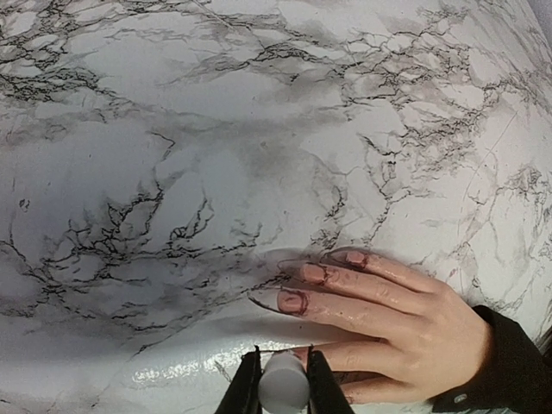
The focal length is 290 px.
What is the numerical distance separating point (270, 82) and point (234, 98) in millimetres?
25

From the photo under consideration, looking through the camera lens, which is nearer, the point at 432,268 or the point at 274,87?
the point at 274,87

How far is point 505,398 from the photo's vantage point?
166 mm

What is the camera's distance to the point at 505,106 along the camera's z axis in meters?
0.247

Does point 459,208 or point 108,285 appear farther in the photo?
point 459,208

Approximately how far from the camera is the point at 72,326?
120 mm

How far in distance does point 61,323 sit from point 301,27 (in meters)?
0.236

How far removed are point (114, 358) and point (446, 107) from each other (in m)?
0.296

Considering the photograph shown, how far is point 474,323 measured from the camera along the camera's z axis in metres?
0.161

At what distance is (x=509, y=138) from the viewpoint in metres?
0.241

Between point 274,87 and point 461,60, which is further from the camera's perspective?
point 461,60

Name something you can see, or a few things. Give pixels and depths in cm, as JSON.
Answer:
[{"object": "nails", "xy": [293, 301], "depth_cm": 12.6}, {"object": "small white cylindrical cap", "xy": [283, 388], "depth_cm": 6.8}]

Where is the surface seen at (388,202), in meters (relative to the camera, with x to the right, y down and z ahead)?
(0.070, -0.007, 0.181)

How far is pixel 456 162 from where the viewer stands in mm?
206

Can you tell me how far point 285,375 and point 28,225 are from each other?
150 millimetres

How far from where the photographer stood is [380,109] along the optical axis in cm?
18.6

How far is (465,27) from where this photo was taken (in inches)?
9.45

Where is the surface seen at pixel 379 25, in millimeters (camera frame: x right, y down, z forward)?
(79, -153, 195)
